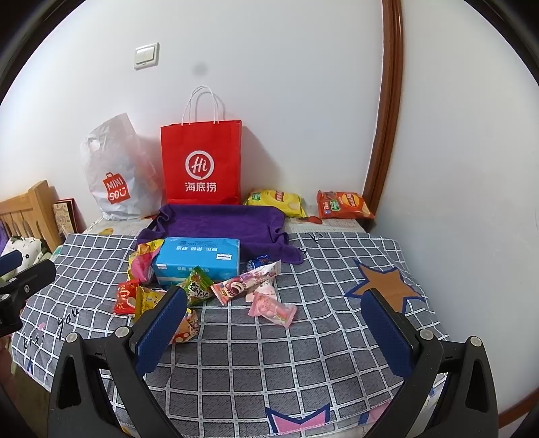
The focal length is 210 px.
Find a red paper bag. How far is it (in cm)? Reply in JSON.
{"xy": [201, 152], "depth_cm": 51.3}
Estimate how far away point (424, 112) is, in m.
0.402
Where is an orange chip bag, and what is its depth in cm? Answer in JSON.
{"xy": [334, 204], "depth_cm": 65.9}
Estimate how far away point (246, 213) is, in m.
0.596
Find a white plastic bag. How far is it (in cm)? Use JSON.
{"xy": [120, 174], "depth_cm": 45.9}
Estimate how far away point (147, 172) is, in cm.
52.2
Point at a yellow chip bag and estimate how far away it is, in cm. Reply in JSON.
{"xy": [289, 202], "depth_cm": 63.8}
